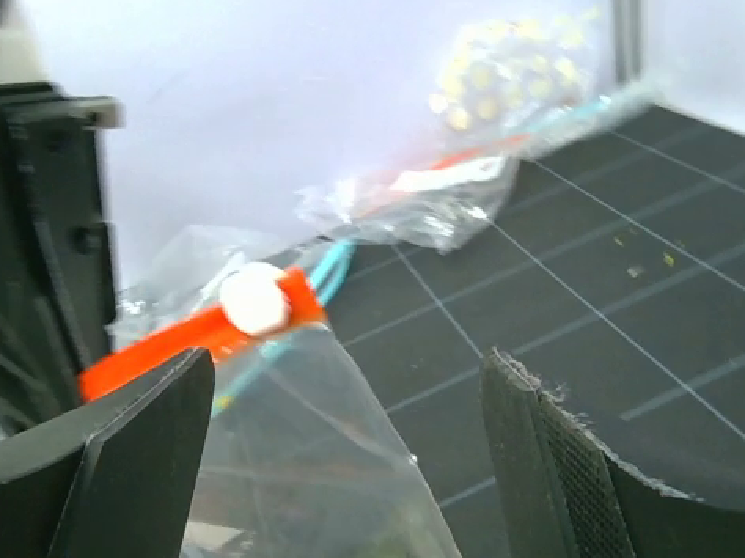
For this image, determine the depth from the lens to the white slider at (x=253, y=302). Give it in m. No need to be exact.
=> 0.15
